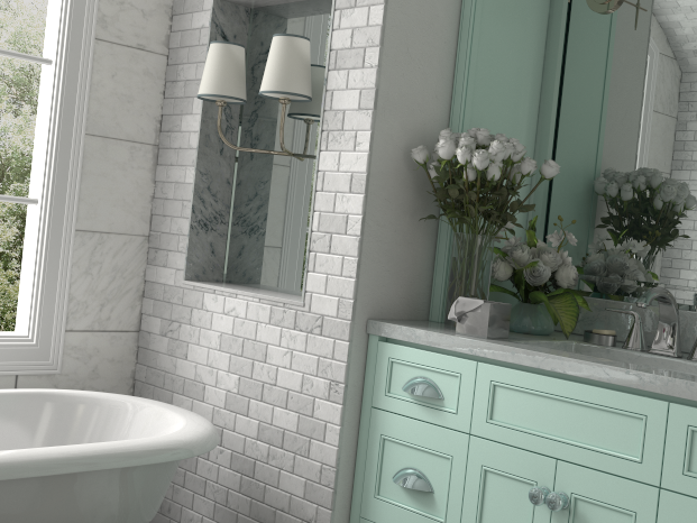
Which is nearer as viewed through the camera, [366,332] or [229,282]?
[366,332]

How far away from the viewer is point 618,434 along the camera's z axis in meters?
2.53

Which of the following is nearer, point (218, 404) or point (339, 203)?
point (339, 203)

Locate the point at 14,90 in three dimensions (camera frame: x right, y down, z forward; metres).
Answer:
(-2.98, -1.52, 8.83)

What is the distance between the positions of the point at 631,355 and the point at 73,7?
234 cm

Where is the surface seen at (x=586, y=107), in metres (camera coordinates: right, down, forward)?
(0.84, -0.54, 3.49)

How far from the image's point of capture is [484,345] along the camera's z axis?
112 inches

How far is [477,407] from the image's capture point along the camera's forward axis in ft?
9.36

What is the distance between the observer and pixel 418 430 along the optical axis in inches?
119

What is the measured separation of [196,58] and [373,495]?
1798 mm

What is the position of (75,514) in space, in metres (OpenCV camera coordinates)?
(-0.75, 0.69, 2.74)

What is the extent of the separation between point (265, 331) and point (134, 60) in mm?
1249

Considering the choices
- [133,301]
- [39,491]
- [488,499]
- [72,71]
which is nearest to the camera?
[39,491]

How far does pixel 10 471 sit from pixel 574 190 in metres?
2.07

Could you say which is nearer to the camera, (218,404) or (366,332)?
(366,332)

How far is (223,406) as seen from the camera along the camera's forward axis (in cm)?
358

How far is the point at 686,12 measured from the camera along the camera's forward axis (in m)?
3.23

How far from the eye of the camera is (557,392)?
266 centimetres

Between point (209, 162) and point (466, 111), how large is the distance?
107cm

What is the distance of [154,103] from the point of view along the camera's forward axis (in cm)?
396

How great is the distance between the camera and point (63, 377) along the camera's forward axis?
380 cm

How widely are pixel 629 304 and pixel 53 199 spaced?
2105 mm

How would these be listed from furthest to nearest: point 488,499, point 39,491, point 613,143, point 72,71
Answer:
point 72,71, point 613,143, point 488,499, point 39,491
